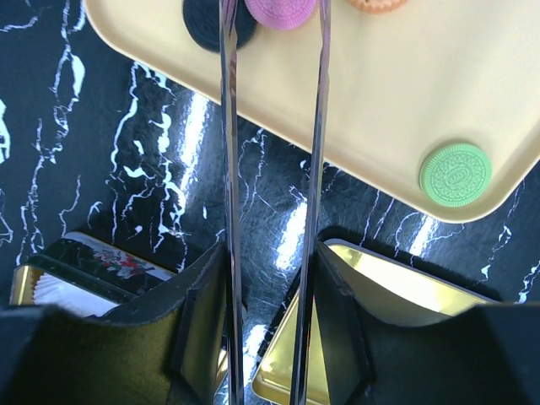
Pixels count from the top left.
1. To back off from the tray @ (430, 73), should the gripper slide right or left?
left
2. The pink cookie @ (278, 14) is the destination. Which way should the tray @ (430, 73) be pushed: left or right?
left
